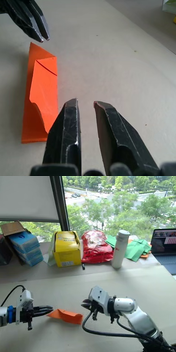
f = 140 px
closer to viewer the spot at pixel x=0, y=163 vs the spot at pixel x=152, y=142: spot at pixel x=0, y=163
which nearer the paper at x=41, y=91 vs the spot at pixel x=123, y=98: paper at x=41, y=91
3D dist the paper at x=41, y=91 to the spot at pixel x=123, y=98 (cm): 11
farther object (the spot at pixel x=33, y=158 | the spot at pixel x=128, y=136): spot at pixel x=33, y=158
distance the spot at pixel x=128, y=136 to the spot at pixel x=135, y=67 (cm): 18
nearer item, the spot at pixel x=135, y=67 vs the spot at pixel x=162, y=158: spot at pixel x=162, y=158
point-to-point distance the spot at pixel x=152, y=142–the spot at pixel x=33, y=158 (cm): 13
